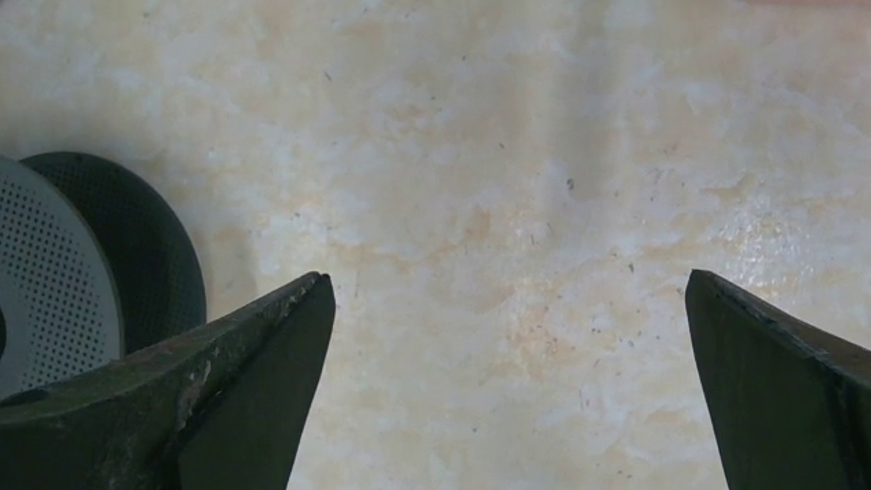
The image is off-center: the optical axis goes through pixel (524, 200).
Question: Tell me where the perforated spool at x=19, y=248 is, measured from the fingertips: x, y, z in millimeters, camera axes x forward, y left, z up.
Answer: (163, 264, -5)

